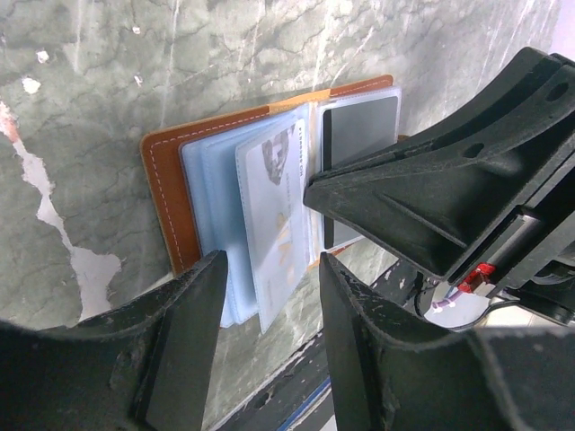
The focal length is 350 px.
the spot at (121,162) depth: 12 centimeters.
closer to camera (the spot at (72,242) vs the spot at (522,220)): The spot at (72,242).
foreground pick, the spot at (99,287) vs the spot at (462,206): The spot at (99,287).
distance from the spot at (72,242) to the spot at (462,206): 16 centimeters.
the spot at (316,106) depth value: 18 centimeters.
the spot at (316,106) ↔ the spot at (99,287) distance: 13 centimeters.
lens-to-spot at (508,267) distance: 15 centimeters.
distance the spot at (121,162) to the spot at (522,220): 15 centimeters.
